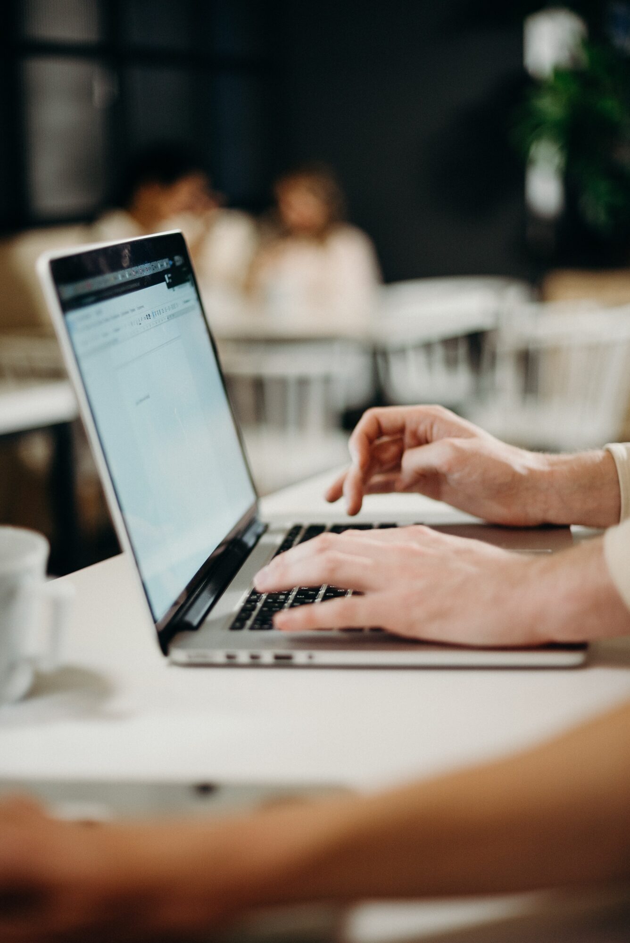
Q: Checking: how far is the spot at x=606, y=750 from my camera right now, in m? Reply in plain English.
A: In this image, the depth of the spot at x=606, y=750 is roughly 0.666 meters.
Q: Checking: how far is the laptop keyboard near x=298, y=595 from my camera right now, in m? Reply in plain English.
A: In this image, the depth of the laptop keyboard near x=298, y=595 is roughly 0.921 meters.
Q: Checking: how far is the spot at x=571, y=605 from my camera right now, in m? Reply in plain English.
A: In this image, the depth of the spot at x=571, y=605 is roughly 0.833 meters.
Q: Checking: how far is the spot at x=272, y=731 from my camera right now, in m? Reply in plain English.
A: In this image, the depth of the spot at x=272, y=731 is roughly 0.792 meters.
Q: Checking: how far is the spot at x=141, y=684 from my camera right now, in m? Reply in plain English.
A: In this image, the depth of the spot at x=141, y=684 is roughly 0.851 meters.
